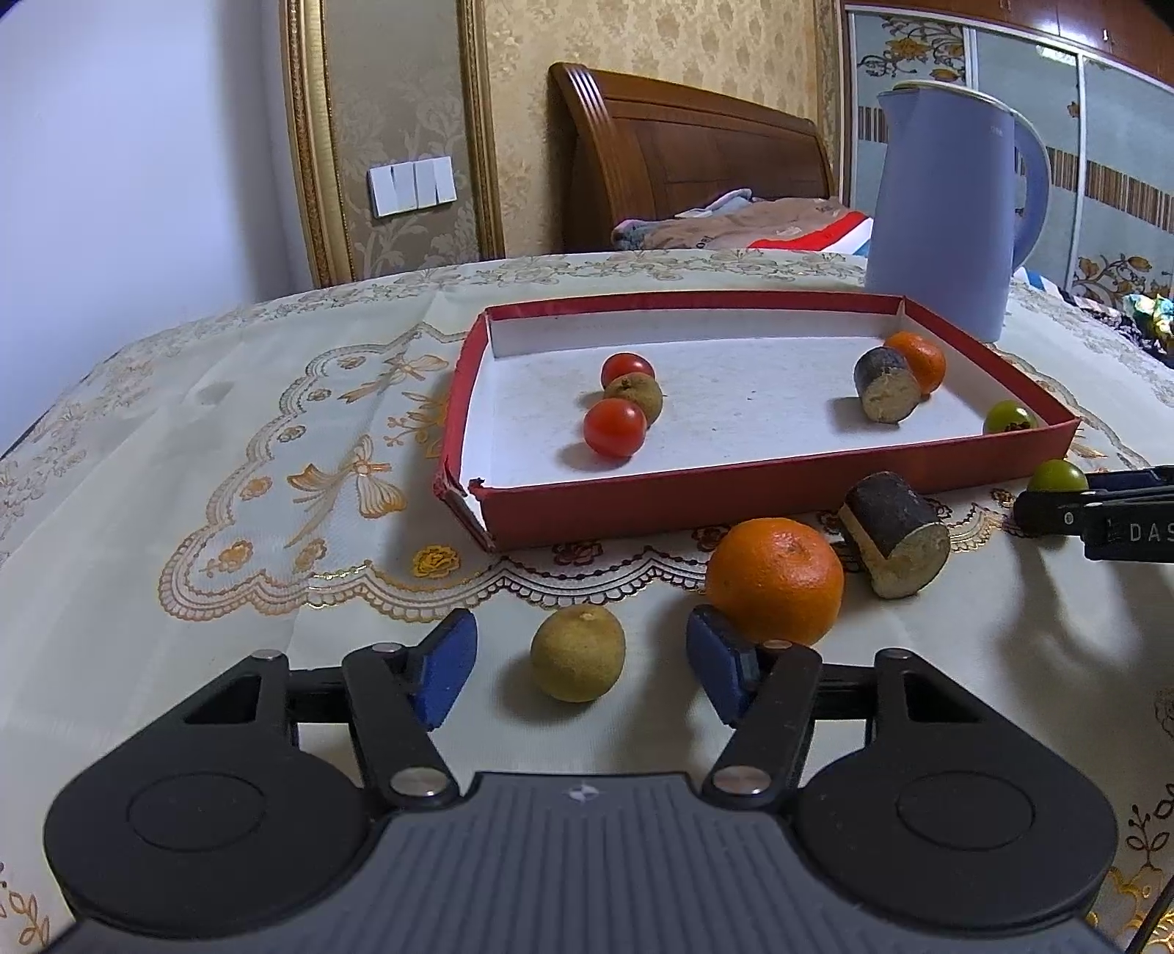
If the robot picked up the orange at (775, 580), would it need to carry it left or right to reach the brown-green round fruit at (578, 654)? Left
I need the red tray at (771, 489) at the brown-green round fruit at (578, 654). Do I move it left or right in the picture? Left
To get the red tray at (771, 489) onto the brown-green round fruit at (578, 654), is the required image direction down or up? Down
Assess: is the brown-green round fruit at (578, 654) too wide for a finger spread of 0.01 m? Yes
